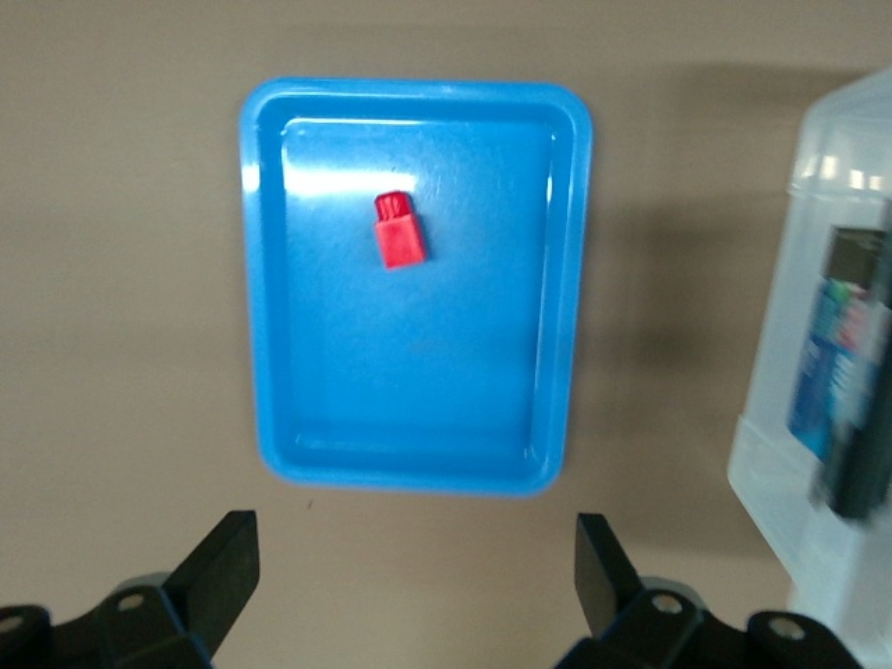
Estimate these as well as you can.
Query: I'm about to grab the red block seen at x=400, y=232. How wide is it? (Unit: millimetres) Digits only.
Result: 34
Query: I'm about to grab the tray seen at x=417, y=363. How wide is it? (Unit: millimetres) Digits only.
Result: 265
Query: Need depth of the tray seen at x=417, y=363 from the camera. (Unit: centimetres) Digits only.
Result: 47.3
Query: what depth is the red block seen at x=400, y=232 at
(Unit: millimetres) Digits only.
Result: 417
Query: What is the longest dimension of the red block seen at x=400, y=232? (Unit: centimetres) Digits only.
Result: 5.7
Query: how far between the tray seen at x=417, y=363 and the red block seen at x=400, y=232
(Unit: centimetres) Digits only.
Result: 11.8
